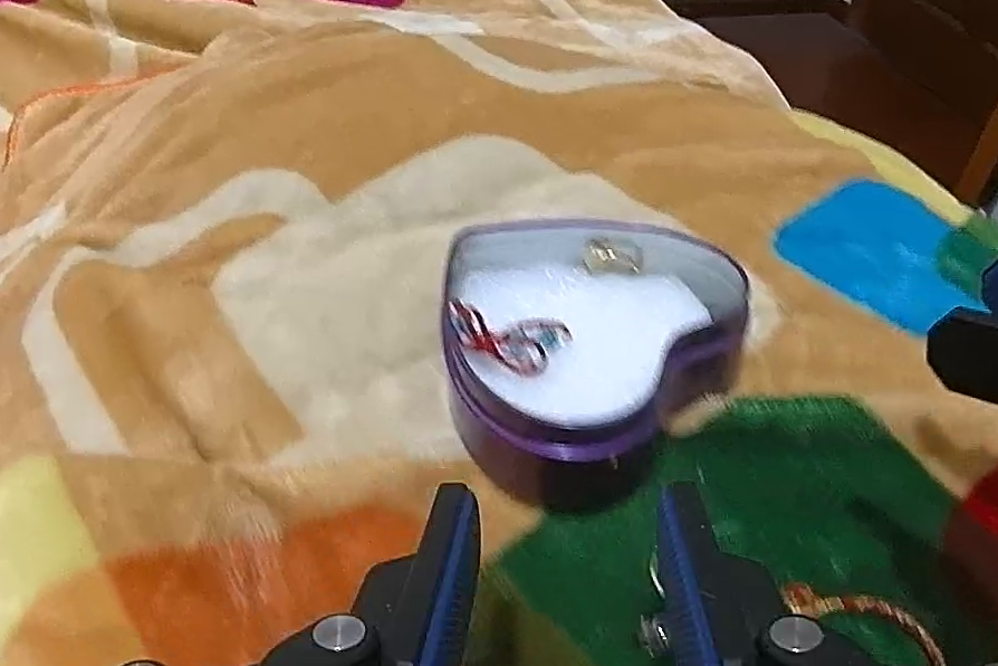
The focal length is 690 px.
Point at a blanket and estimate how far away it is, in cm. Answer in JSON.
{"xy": [178, 238], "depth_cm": 24.9}
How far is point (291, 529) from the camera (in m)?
0.175
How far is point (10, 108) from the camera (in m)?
0.367
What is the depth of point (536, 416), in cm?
17.2
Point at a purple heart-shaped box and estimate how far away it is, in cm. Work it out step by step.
Location: (597, 355)
Opposite edges: (445, 364), (736, 364)
Apparent size = 736 - 445 = 291 px
Actual size ≈ 8.9 cm
Depth = focal length * actual size / apparent size = 690 * 8.9 / 291 = 21.1 cm
